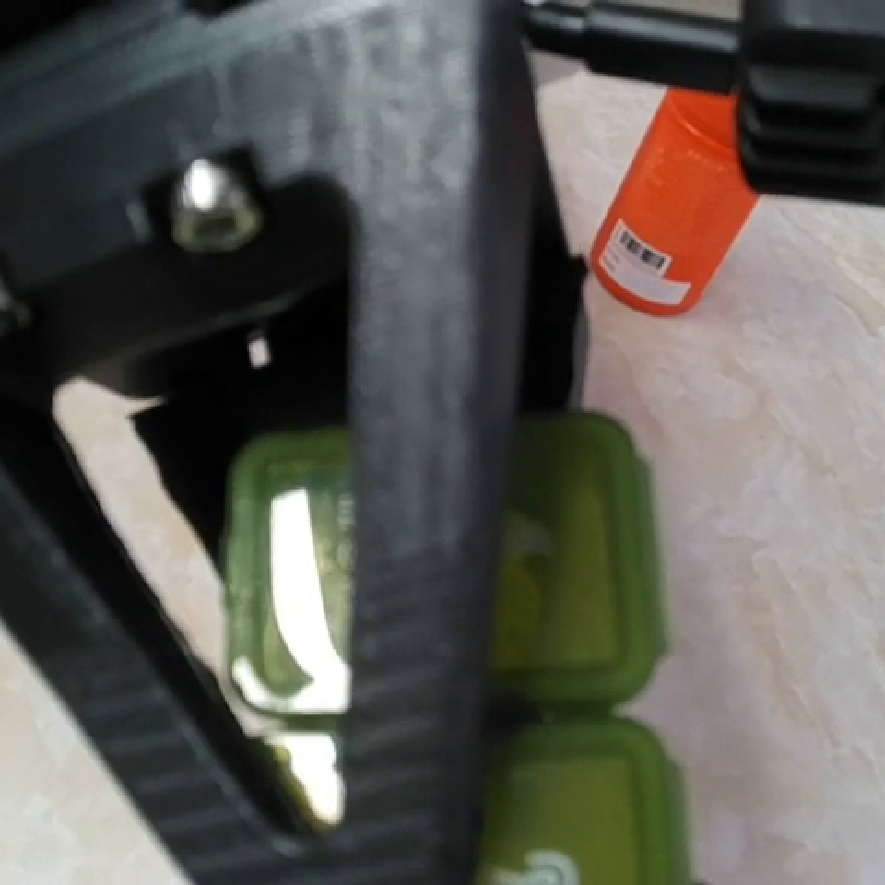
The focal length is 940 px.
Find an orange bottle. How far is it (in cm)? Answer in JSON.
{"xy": [686, 201], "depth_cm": 34.8}
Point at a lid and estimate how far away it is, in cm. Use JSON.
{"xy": [583, 793], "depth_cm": 7.7}
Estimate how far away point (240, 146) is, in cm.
6.4
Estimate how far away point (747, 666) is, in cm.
29.8
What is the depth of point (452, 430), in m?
0.065
